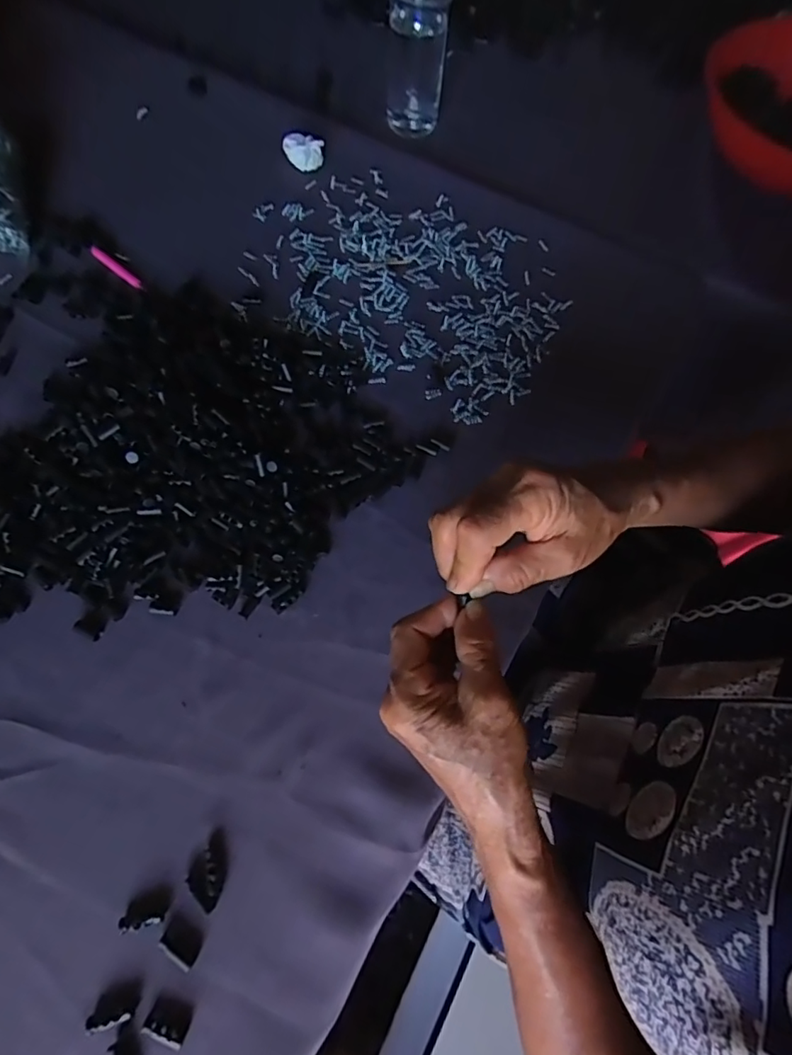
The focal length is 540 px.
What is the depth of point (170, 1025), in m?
0.299
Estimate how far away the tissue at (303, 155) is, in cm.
55.1
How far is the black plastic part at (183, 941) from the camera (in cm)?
31.5
